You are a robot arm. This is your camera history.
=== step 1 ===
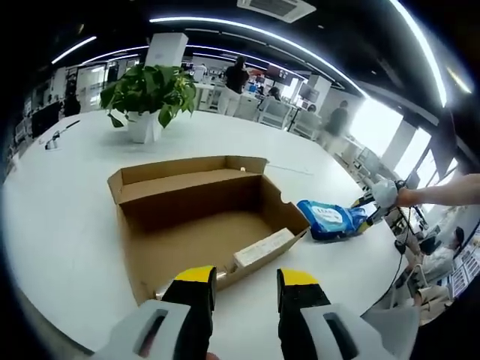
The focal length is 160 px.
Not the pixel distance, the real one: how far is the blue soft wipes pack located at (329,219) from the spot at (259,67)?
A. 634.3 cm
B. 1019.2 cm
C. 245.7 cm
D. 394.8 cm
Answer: A.
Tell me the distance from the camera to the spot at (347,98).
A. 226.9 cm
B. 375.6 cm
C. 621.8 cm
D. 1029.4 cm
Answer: B.
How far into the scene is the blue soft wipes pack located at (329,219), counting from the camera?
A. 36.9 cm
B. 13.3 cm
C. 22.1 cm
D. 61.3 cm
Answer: A.
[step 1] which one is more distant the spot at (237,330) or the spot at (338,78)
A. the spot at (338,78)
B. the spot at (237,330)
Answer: A.
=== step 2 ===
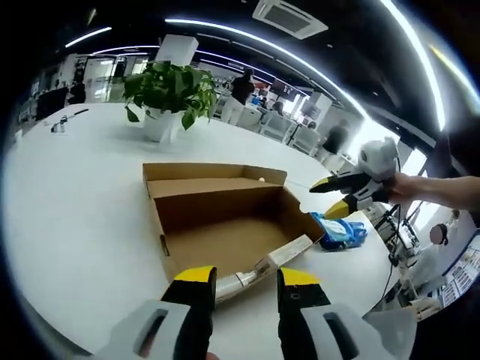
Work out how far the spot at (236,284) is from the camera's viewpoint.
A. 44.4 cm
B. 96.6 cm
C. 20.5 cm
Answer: C.
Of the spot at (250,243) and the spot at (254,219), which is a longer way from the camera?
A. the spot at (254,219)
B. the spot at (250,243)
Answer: A.
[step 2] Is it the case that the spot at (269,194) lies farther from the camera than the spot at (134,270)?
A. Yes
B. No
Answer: A.
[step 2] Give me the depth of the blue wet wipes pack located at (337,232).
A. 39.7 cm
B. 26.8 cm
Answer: A.
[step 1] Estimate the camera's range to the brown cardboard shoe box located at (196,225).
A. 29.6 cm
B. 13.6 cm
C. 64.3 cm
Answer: A.
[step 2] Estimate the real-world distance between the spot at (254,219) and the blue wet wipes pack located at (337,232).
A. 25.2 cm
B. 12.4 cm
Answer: A.
